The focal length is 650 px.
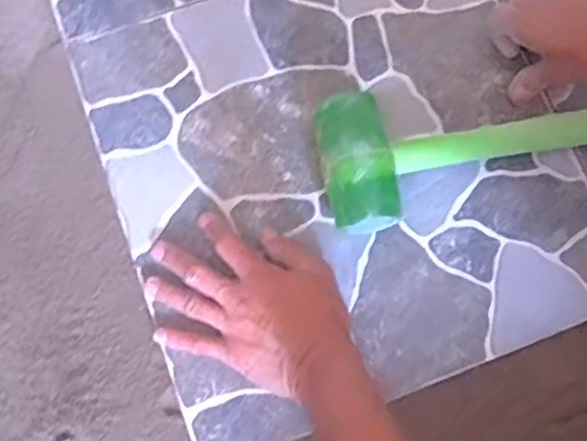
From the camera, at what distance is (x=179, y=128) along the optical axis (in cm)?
58.9

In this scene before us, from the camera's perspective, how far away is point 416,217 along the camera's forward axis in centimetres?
56.7

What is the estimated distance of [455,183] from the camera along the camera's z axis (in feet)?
1.887

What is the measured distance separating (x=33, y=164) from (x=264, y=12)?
0.251 m

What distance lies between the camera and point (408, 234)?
565mm

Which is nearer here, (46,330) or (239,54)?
(46,330)

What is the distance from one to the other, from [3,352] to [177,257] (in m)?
0.157

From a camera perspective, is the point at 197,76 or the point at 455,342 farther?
the point at 197,76

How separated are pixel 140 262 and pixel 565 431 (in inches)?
15.66

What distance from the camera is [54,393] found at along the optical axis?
52.9 centimetres

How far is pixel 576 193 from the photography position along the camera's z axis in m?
0.573

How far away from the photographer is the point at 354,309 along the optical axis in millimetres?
552

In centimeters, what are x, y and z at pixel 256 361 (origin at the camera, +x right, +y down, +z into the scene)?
(-2.8, 11.1, 51.4)

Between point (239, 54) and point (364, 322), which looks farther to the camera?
point (239, 54)

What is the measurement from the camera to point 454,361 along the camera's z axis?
0.540 meters

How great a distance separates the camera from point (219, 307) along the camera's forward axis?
524 mm

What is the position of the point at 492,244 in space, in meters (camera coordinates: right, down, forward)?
(0.174, 0.021, 0.563)

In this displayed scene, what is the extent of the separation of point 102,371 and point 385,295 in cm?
24.2

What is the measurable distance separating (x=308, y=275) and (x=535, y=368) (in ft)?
0.746

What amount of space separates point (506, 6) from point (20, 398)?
53.3cm

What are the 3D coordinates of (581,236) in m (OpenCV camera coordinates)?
(0.254, 0.014, 0.563)
